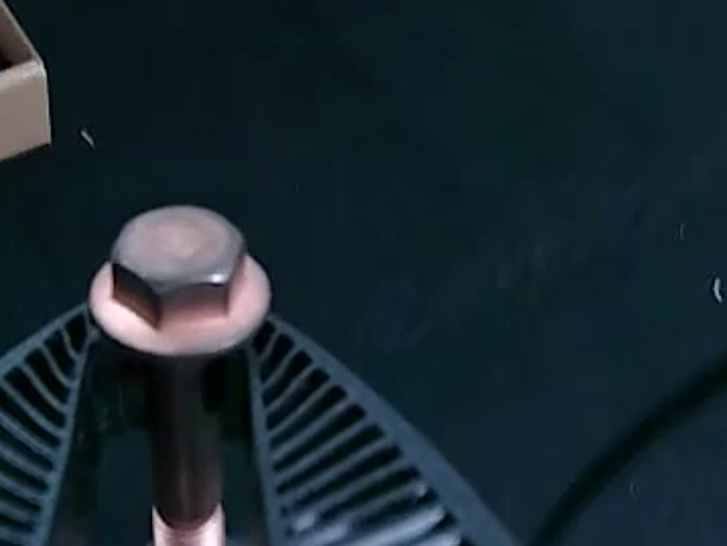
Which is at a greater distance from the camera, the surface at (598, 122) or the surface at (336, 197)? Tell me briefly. The surface at (598, 122), I'd say.
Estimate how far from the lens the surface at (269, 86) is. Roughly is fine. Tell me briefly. Around 38 cm.
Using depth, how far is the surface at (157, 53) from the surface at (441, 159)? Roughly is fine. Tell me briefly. It's about 13 cm.
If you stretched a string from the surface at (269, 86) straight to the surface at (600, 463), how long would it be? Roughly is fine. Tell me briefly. Estimated: 19 cm.
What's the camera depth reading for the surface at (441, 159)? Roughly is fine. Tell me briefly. The surface at (441, 159) sits about 38 cm away.
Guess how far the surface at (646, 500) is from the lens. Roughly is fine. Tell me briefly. That's 33 cm.
